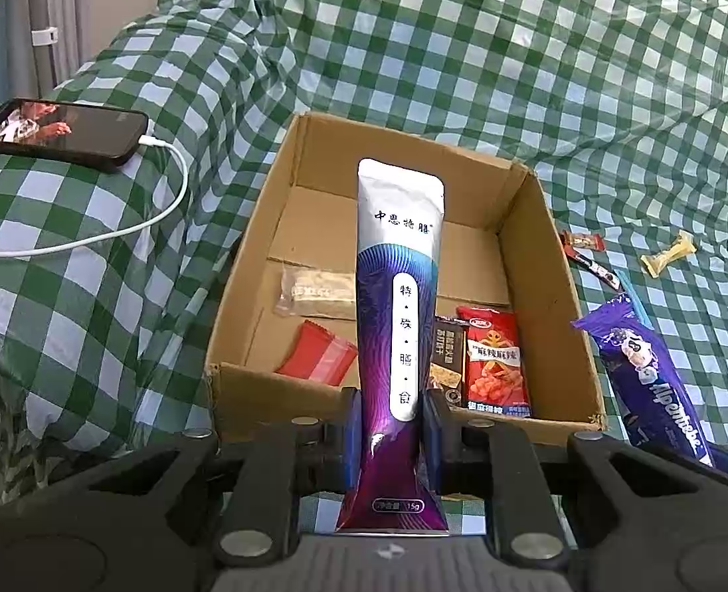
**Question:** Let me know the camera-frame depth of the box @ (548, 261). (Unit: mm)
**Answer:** 448

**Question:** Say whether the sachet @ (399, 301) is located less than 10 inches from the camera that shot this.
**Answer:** Yes

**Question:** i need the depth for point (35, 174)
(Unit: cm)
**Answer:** 31

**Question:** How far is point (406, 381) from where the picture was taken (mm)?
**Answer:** 148

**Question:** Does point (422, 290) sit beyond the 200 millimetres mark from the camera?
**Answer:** No

